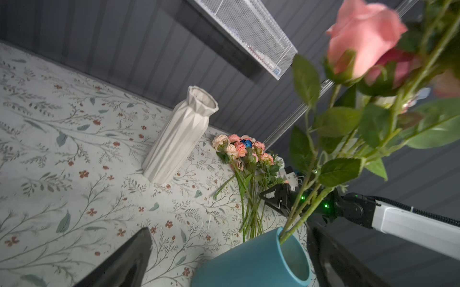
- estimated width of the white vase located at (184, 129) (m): 0.075
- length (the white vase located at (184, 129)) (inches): 9.6
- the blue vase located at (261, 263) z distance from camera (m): 0.223
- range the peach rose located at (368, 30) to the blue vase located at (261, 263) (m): 0.267
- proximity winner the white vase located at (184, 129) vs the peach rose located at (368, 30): peach rose
